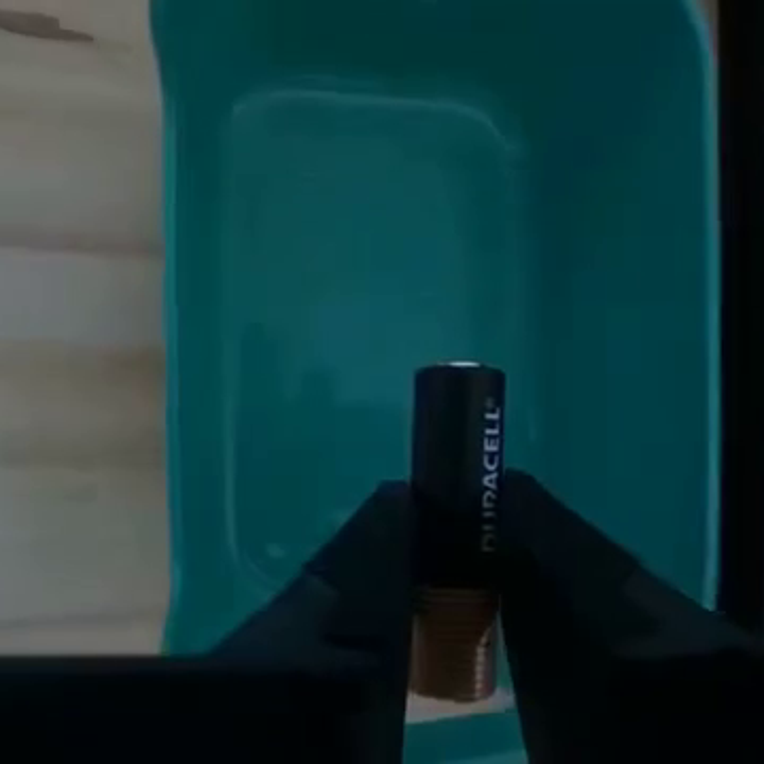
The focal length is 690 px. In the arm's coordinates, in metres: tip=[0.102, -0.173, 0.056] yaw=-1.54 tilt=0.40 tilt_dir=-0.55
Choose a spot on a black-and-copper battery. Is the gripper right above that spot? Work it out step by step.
Black-and-copper battery: pixel (461, 389)
Spot straight below the gripper: (355, 451)
Gap right in the picture ≈ -0.001 m
Gap up in the picture ≈ 0.018 m
Picture right, in the arm's axes = (cos(yaw), sin(yaw)) = (cos(-1.54), sin(-1.54)) = (0.031, -1.000)
Picture up, in the arm's axes = (-sin(yaw), cos(yaw)) = (1.000, 0.031)
Move = gap right × picture right + gap up × picture up = -0.001 × (0.031, -1.000) + 0.018 × (1.000, 0.031) = (0.018, 0.002) m
Target = tip + move = (0.102, -0.173) + (0.018, 0.002) = (0.120, -0.171) m
Length of the move = √(0.018² + 0.002²) = 0.018 m
Lined up (within 0.02 m)? 0.018 < 0.02, so yes
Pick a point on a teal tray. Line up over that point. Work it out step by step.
Teal tray: pixel (442, 181)
Spot straight below the gripper: (355, 451)
Gap right in the picture ≈ 0.023 m
Gap up in the picture ≈ 0.069 m
Picture right, in the arm's axes = (cos(yaw), sin(yaw)) = (cos(-1.54), sin(-1.54)) = (0.031, -1.000)
Picture up, in the arm's axes = (-sin(yaw), cos(yaw)) = (1.000, 0.031)
Move = gap right × picture right + gap up × picture up = 0.023 × (0.031, -1.000) + 0.069 × (1.000, 0.031) = (0.070, -0.021) m
Target = tip + move = (0.102, -0.173) + (0.070, -0.021) = (0.172, -0.194) m
Length of the move = √(0.070² + (-0.021)²) = 0.073 m
Lined up before moving (within 0.02 m)? 0.073 ≥ 0.02, so no
